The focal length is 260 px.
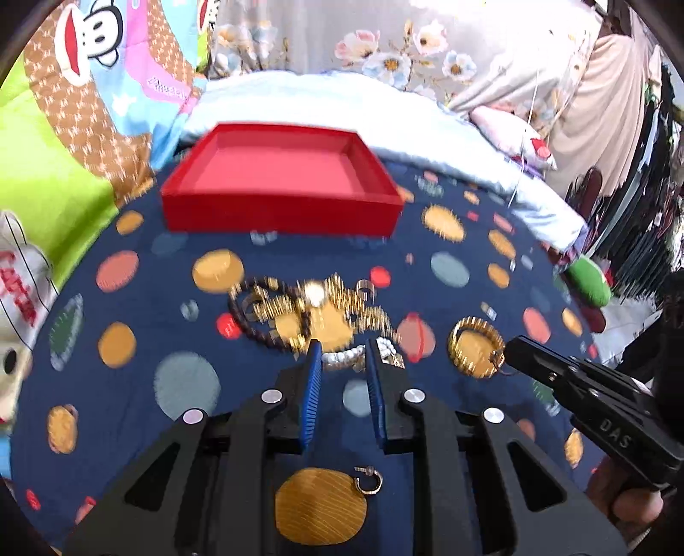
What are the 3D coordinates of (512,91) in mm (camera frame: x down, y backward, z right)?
(-901, -822, 823)

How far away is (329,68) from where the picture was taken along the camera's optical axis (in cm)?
89.4

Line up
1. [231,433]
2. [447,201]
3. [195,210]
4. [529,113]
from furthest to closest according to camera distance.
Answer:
[529,113]
[447,201]
[195,210]
[231,433]

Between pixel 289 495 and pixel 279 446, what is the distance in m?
0.085

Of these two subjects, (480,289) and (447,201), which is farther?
(447,201)

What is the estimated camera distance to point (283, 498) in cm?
10.8

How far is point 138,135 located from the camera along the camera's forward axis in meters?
0.277

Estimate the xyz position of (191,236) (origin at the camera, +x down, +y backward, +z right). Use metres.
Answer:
(-0.041, -0.229, -0.150)

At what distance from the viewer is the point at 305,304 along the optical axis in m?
0.199

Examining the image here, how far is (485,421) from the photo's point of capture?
0.200 ft

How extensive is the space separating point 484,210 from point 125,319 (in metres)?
0.538

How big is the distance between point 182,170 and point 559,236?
863 mm

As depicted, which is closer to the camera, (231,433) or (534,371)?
(231,433)

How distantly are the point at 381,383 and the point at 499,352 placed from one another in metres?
0.178

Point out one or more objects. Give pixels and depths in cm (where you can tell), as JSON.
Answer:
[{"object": "gold bangle", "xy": [477, 350]}, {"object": "dark bead bracelet", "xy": [252, 324]}, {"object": "small gold hoop earring", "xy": [368, 481]}, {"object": "empty red tray", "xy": [281, 183]}, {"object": "pale blue blanket", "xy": [384, 115], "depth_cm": 65.6}, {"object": "white pearl bracelet", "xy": [342, 357]}]

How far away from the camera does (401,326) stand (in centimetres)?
21.1

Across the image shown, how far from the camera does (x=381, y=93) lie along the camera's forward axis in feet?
2.946

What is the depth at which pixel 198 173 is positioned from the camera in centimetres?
29.3
